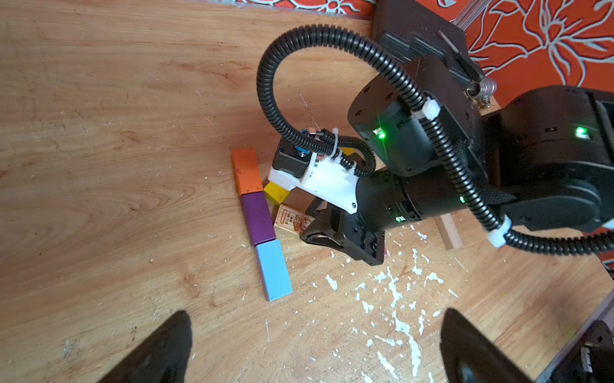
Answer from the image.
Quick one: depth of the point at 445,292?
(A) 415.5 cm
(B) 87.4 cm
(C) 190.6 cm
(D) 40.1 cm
D
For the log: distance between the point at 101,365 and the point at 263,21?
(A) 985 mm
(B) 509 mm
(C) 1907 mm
B
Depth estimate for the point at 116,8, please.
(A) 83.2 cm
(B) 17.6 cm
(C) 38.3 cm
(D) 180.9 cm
C
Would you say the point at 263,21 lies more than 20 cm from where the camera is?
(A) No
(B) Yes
B
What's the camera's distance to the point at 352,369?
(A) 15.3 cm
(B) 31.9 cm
B
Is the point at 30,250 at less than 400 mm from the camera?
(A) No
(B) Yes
B
